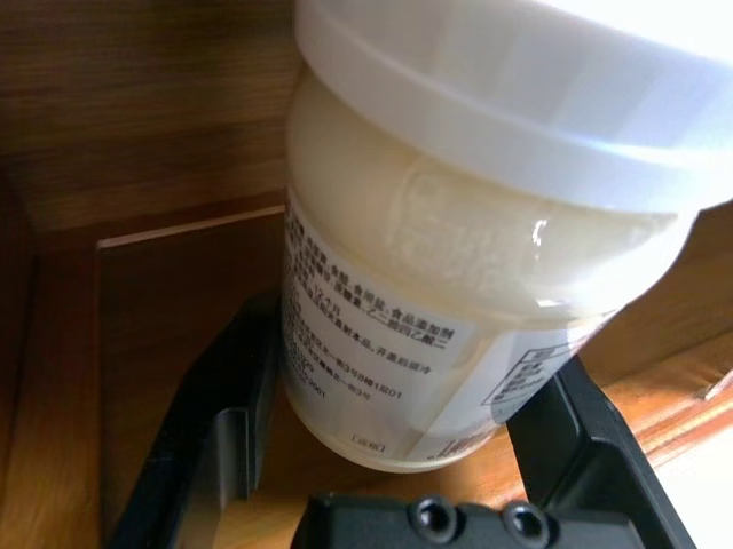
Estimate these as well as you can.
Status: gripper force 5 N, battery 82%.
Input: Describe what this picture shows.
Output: A jar of pale contents with a white lid and a printed label sits between black gripper fingers, with brown wooden surfaces behind it.
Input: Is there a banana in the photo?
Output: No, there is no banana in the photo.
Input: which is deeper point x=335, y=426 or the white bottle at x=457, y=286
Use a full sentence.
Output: Ranking point x=335, y=426 and the white bottle at x=457, y=286 by depth, the farther comes out as point x=335, y=426.
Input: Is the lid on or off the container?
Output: The lid is on the container.
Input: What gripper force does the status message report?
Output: 5 N
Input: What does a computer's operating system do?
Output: It manages the computer's hardware and lets other programs run.
